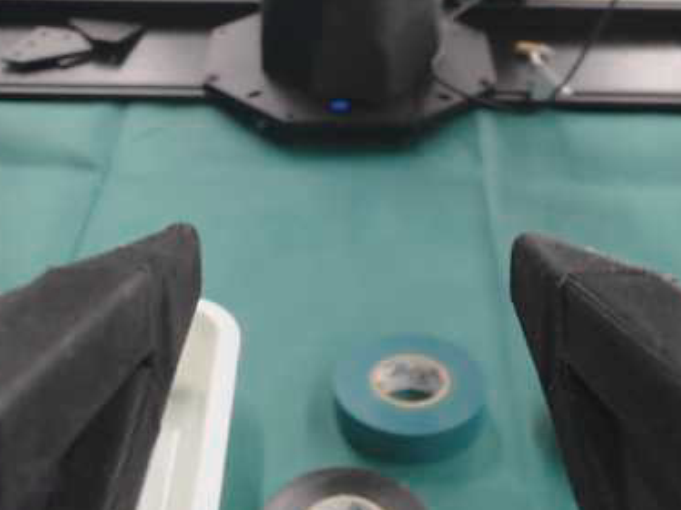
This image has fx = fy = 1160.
Prompt: Is the separation between the teal roll near column 457, row 408 and the camera under 200 millimeters? Answer yes or no.
Response: no

Prompt: Checking: how far is pixel column 410, row 193 from my camera right now? Use a full sentence.
Response: The distance between the lens and pixel column 410, row 193 is 733 millimeters.

Prompt: Depth reading at pixel column 48, row 88? Use a full sentence.
Response: The camera is separated from pixel column 48, row 88 by 846 millimeters.

Prompt: How far away does pixel column 144, row 505 sit from the point where this was shot? Use a full sentence.
Response: The distance between the camera and pixel column 144, row 505 comes out to 500 millimeters.

Prompt: In this picture, how far from the camera is pixel column 274, row 501? Use a full sentence.
Response: In camera coordinates, pixel column 274, row 501 has a depth of 494 millimeters.

Prompt: Checking: how far is pixel column 625, row 243 from my camera right now? Tell me briefly.
Response: The camera depth at pixel column 625, row 243 is 692 millimeters.

Prompt: How far into the scene is pixel column 101, row 93, counting from the camera? Use a full sentence.
Response: Measured from the camera, pixel column 101, row 93 is 842 millimeters away.

